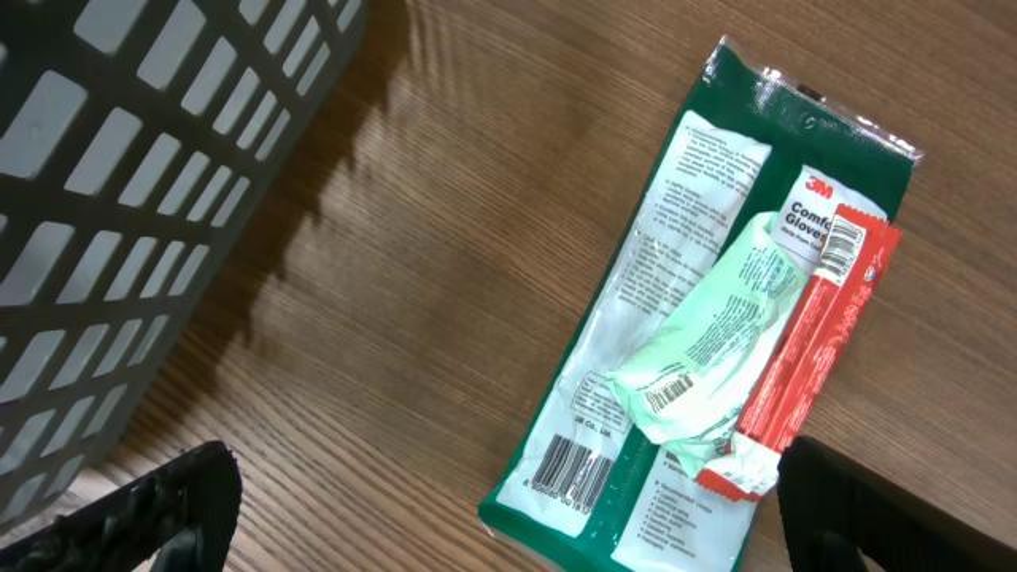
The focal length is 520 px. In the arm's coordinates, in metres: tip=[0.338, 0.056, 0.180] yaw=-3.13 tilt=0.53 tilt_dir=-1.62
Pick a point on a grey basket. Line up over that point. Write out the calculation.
Grey basket: pixel (164, 92)
Going straight down, the gripper lands at: (496, 374)
Error right in the image ≈ -0.112 m
Error up in the image ≈ 0.102 m
Image right, in the arm's axes = (cos(yaw), sin(yaw)) = (cos(-3.13), sin(-3.13)) = (-1.000, -0.012)
Image up, in the arm's axes = (-sin(yaw), cos(yaw)) = (0.012, -1.000)
Move = error right · image right + error up · image up = -0.112 · (-1.000, -0.012) + 0.102 · (0.012, -1.000) = (0.113, -0.101) m
Goal = tip + move = (0.338, 0.056) + (0.113, -0.101) = (0.451, -0.045) m
Length of the move = √(0.113² + (-0.101)²) = 0.152 m
Already lined up (within 0.02 m)? 0.152 ≥ 0.02, so no
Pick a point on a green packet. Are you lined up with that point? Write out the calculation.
Green packet: pixel (595, 499)
Going straight down, the gripper lands at: (496, 374)
Error right in the image ≈ 0.052 m
Error up in the image ≈ -0.065 m
Image right, in the arm's axes = (cos(yaw), sin(yaw)) = (cos(-3.13), sin(-3.13)) = (-1.000, -0.012)
Image up, in the arm's axes = (-sin(yaw), cos(yaw)) = (0.012, -1.000)
Move = error right · image right + error up · image up = 0.052 · (-1.000, -0.012) + (-0.065) · (0.012, -1.000) = (-0.053, 0.064) m
Goal = tip + move = (0.338, 0.056) + (-0.053, 0.064) = (0.285, 0.120) m
Length of the move = √((-0.053)² + 0.064²) = 0.083 m
Lined up (within 0.02 m)? 0.083 ≥ 0.02, so no
